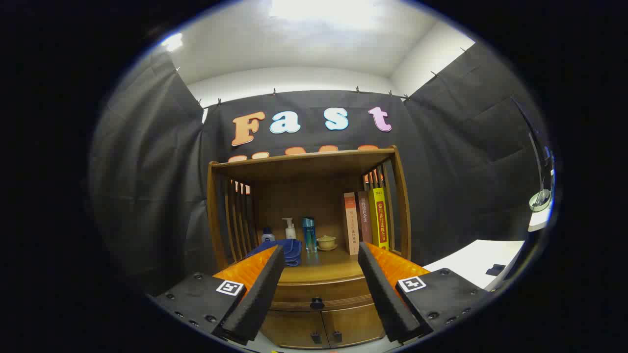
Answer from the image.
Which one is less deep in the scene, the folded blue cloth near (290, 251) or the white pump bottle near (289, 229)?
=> the folded blue cloth
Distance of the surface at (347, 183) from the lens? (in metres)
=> 0.808 metres
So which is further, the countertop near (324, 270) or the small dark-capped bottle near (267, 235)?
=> the small dark-capped bottle
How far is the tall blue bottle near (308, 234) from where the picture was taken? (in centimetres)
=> 68.7 centimetres
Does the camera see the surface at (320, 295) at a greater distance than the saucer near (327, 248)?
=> no
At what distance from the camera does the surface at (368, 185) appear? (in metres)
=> 0.802 metres
